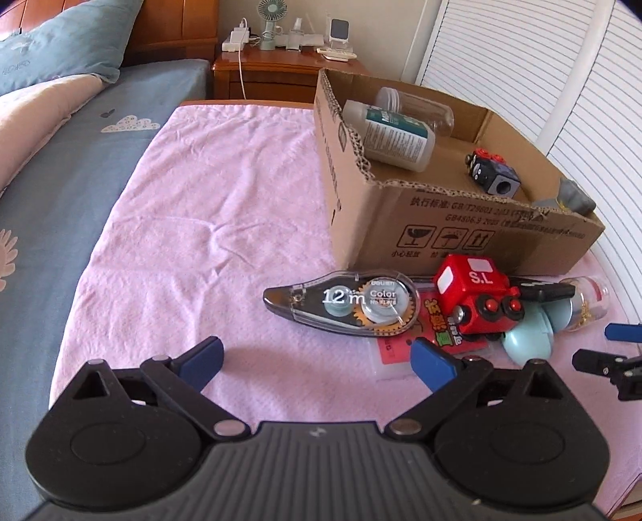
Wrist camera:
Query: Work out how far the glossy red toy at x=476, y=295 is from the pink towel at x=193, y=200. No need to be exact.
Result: 0.21 m
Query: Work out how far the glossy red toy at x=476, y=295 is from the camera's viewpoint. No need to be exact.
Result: 0.16 m
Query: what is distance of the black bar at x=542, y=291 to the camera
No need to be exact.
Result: 0.15 m
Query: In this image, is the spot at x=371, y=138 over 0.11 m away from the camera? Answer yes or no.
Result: Yes
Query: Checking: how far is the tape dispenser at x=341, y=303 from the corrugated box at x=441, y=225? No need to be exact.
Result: 0.07 m
